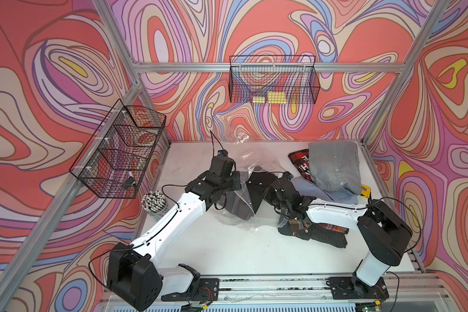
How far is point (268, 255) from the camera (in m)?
0.831
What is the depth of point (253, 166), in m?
0.923
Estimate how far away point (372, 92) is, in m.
1.038
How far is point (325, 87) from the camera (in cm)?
102.2
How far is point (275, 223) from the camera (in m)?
0.913
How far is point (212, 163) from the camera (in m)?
0.609
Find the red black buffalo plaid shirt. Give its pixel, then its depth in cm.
(300, 159), 108.8 cm
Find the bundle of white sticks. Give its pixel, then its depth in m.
(155, 201), 0.769 m
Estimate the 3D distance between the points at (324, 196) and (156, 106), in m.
0.938
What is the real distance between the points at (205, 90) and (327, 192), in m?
0.759
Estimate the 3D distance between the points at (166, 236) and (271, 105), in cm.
84.4
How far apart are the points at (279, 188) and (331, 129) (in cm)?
71.5
